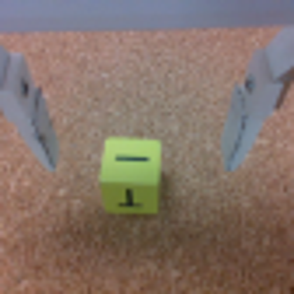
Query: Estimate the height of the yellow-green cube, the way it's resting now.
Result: 3.6 cm
